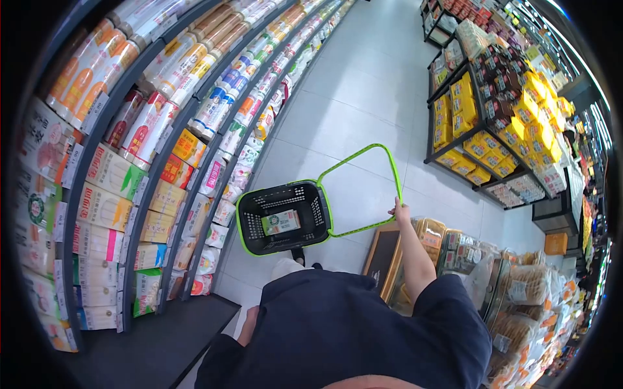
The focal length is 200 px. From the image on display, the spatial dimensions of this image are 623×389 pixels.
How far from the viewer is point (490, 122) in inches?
35.12

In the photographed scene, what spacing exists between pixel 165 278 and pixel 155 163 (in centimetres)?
57.8

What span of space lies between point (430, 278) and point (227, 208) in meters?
1.300

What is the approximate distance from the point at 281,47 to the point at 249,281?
6.126ft

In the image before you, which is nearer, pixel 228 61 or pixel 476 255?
pixel 476 255

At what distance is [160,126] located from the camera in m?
0.492

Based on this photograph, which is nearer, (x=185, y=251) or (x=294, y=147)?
(x=185, y=251)

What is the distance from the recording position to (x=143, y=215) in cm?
47.8

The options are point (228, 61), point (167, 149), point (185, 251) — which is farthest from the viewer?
point (185, 251)

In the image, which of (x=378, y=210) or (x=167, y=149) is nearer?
(x=167, y=149)

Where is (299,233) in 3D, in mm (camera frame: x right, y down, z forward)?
(-125, 301, 1442)

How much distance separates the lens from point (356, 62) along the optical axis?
6.525ft

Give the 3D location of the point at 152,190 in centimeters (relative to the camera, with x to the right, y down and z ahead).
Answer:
(-55.7, -0.7, 50.1)

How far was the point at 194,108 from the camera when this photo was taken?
0.596 m

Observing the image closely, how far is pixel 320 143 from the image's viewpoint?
169.9cm

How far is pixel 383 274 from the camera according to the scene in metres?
1.124

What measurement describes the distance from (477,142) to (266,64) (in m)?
1.653

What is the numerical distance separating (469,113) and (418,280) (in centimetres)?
146.1

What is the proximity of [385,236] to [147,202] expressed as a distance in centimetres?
135.9

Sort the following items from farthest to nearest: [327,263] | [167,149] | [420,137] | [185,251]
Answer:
[420,137]
[327,263]
[185,251]
[167,149]

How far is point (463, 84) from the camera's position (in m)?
1.281

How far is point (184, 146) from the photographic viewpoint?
2.297 feet

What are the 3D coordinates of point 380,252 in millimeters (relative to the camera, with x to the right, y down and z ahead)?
(437, 414, 1280)
